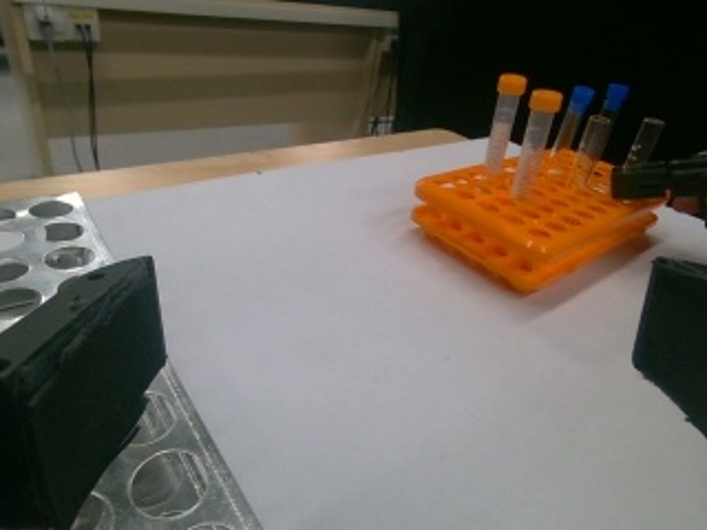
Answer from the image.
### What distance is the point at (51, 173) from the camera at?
146.6 centimeters

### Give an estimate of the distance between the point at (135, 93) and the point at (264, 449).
151.0 centimeters

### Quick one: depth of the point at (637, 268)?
41.9 centimeters

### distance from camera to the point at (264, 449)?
21.7 centimeters

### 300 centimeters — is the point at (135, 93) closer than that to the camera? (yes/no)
Yes

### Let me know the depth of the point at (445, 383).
26.9 centimeters

